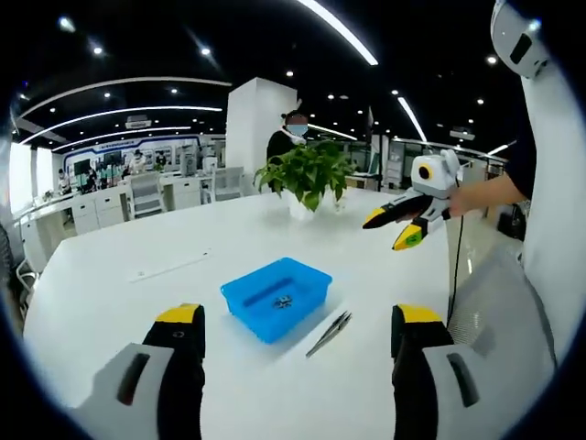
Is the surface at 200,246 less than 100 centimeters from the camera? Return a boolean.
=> True
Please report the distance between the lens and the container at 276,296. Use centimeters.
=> Roughly 35.8 centimeters.
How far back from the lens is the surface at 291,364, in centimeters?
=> Roughly 21.4 centimeters.
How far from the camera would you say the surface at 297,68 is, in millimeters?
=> Roughly 2724 millimeters.
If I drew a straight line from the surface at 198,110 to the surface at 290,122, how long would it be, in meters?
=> Roughly 4.481 meters.
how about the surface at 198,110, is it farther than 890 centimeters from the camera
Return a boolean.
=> False
